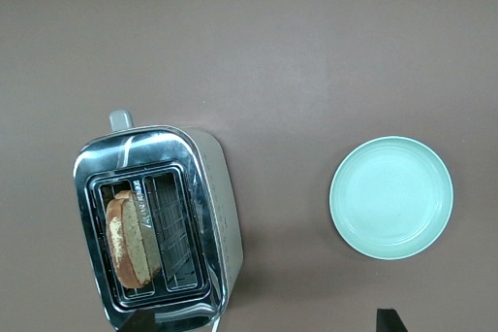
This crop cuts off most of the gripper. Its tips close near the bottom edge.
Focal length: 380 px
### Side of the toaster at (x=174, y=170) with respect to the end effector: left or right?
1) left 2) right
1

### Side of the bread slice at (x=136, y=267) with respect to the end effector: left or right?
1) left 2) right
1

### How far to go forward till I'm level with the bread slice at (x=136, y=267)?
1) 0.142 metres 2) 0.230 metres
2

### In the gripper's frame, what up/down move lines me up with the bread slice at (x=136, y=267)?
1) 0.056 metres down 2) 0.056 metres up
1

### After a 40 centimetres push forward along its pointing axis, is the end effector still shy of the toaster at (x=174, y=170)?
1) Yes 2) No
2

